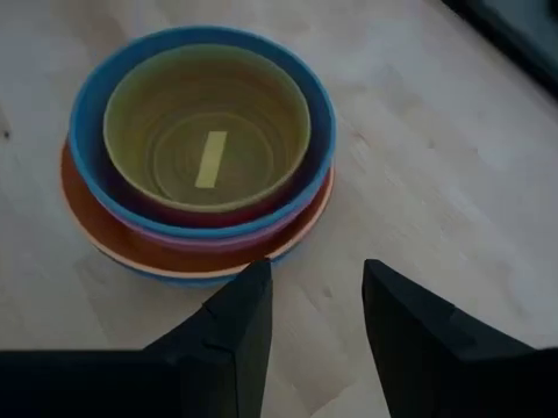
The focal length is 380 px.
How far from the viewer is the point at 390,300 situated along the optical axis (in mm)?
79

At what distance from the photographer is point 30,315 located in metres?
0.252

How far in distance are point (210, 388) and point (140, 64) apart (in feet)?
0.783

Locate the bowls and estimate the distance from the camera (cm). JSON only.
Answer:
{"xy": [201, 174], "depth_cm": 26.0}

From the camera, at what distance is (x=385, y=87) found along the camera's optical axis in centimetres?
38.0

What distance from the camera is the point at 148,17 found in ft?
1.288

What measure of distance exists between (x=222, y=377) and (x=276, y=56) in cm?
23.3

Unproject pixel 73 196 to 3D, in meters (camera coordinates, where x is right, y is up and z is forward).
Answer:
(-0.117, 0.007, 0.213)

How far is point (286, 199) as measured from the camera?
0.724ft

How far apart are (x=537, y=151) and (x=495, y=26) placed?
0.158m

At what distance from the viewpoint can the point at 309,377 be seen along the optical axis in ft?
0.827

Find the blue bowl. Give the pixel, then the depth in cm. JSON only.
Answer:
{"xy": [85, 122], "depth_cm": 21.9}

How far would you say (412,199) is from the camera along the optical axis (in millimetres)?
324

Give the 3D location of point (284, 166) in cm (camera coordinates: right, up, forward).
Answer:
(0.3, 2.7, 24.2)

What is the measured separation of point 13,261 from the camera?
266 mm

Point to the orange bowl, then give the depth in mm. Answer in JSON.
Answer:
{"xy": [77, 203], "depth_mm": 212}

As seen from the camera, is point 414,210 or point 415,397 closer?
point 415,397

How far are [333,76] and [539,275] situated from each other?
25.6 centimetres

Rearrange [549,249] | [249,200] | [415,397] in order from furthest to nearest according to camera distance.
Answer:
[549,249] > [249,200] > [415,397]

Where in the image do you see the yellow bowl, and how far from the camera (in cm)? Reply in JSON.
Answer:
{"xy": [169, 128], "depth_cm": 26.6}

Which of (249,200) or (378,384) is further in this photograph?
(378,384)
